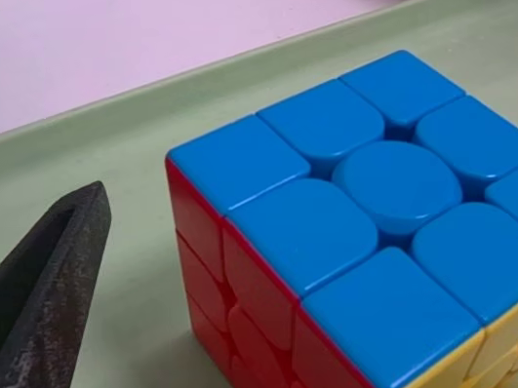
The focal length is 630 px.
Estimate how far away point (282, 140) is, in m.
0.106
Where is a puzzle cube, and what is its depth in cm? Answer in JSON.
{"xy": [399, 242], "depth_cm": 9.5}
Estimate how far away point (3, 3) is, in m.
0.245
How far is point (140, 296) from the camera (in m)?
0.151
